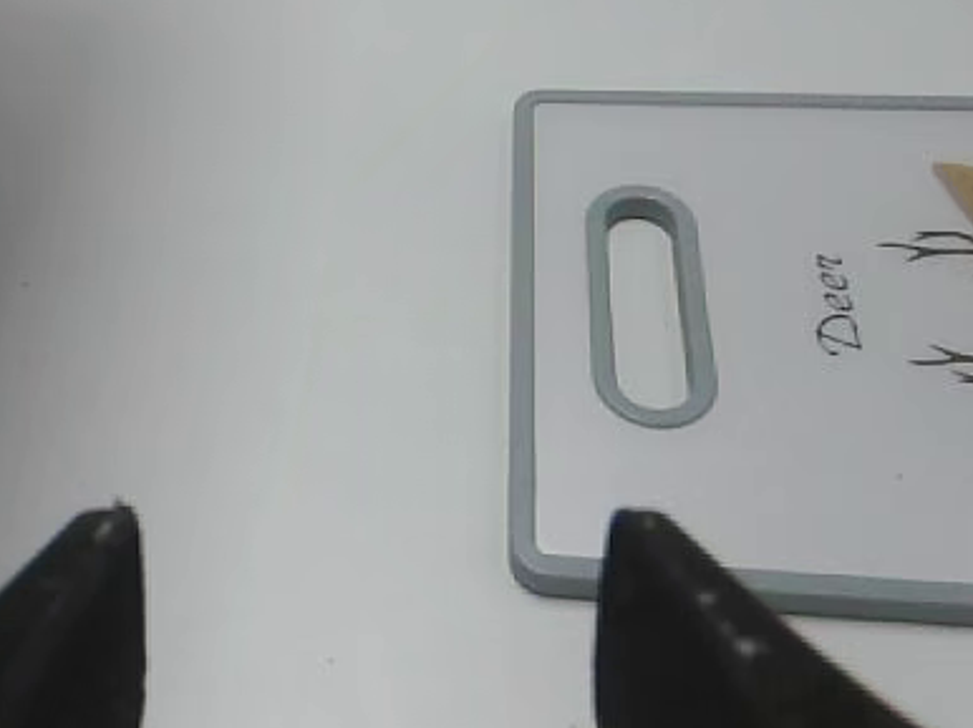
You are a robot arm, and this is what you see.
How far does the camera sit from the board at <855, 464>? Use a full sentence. The board at <855, 464> sits 39.5 centimeters from the camera.
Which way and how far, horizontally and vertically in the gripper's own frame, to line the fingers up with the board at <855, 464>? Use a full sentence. The in-plane displacement from the gripper axis to the board at <855, 464> amounts to 15.8 centimeters right and 12.3 centimeters down.
